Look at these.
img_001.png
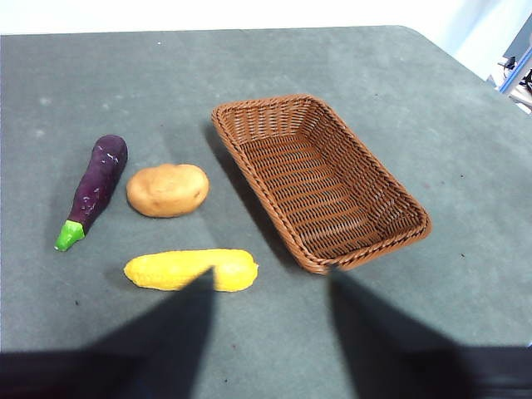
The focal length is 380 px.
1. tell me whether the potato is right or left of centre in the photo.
left
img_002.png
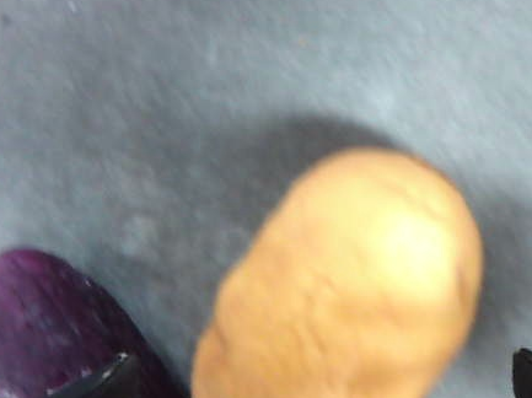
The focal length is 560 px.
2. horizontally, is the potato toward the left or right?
right
